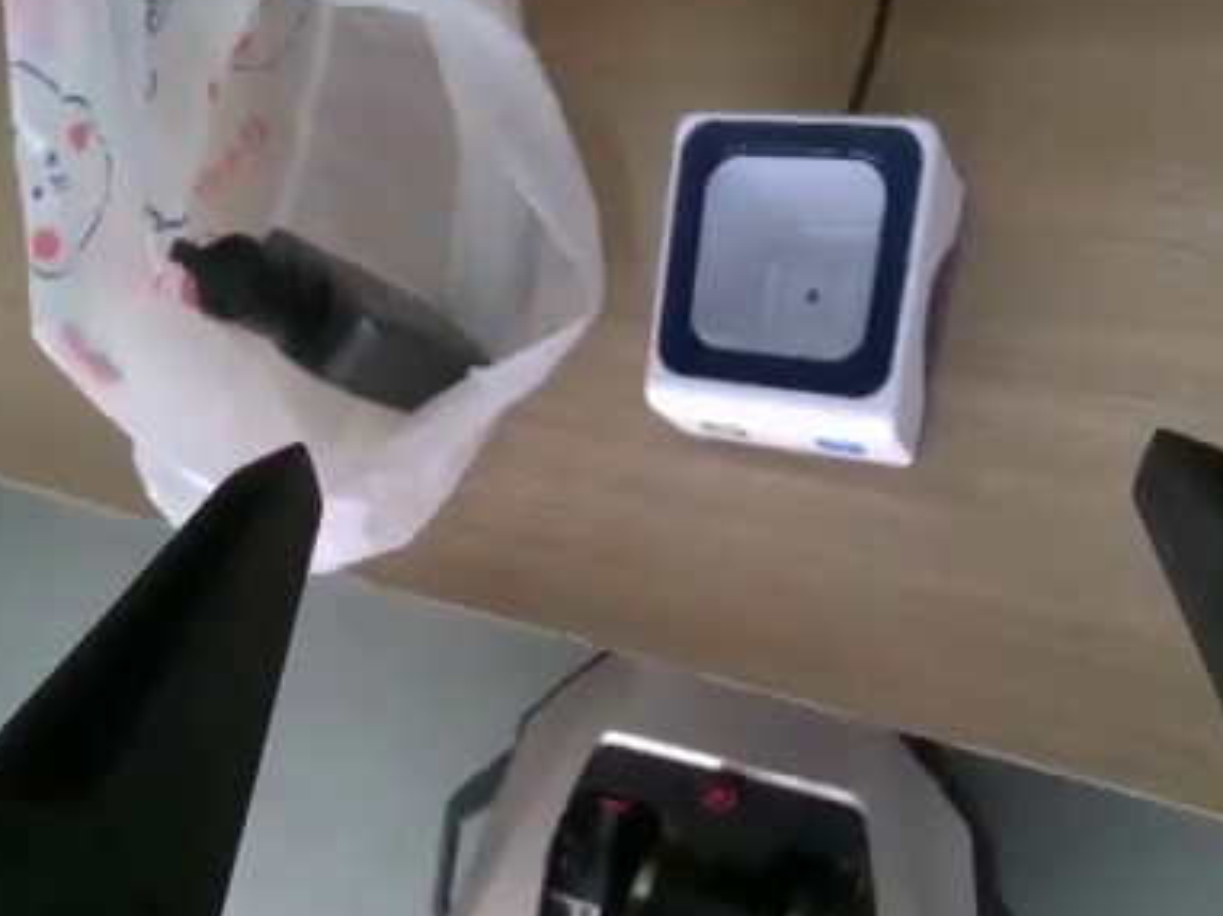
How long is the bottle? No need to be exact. 11 cm
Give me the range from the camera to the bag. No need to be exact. 40 cm
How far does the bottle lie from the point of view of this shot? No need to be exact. 38 cm
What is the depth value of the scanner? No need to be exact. 36 cm
